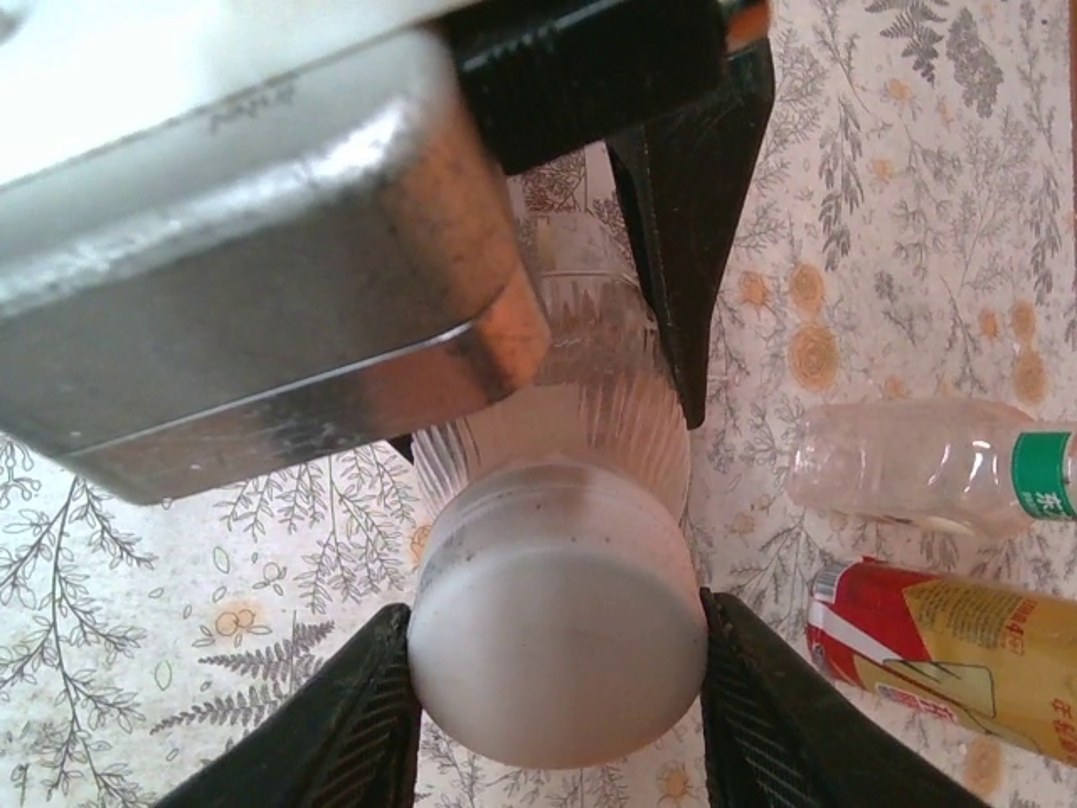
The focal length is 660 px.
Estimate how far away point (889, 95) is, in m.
0.414
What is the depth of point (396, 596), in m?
0.275
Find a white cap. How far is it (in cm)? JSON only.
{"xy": [559, 630], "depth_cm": 7.8}
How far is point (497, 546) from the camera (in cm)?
7.7
